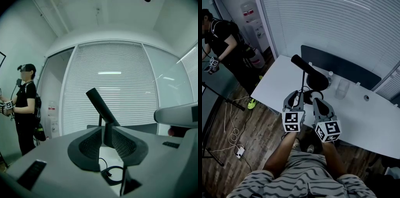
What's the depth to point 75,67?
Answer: Estimated at 77.0 centimeters.
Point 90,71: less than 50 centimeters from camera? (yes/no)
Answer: No.
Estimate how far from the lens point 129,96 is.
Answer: Somewhere near 58.6 centimeters.
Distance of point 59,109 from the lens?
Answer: Estimated at 68.3 centimeters.
